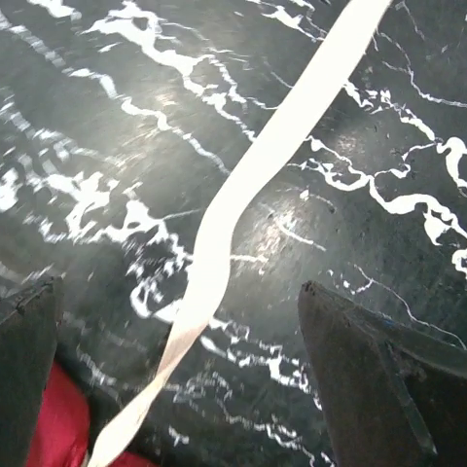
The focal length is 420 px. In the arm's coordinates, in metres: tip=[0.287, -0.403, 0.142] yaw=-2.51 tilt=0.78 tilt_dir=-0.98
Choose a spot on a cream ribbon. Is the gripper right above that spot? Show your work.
Cream ribbon: at (341, 51)
Spot straight below the gripper: (175, 247)
Error right in the picture: about 0.103 m
Error up in the picture: about 0.123 m
Picture right, in the arm's axes = (cos(yaw), sin(yaw)) = (cos(-2.51), sin(-2.51)) = (-0.807, -0.590)
Picture up, in the arm's axes = (-sin(yaw), cos(yaw)) = (0.590, -0.807)
Move = error right * picture right + error up * picture up = 0.103 * (-0.807, -0.590) + 0.123 * (0.590, -0.807) = (-0.011, -0.160) m
Target = tip + move = (0.287, -0.403) + (-0.011, -0.160) = (0.276, -0.563) m
Distance to move = sqrt((-0.011)^2 + (-0.160)^2) = 0.160 m
Lined up (within 0.02 m)? 0.160 >= 0.02, so no
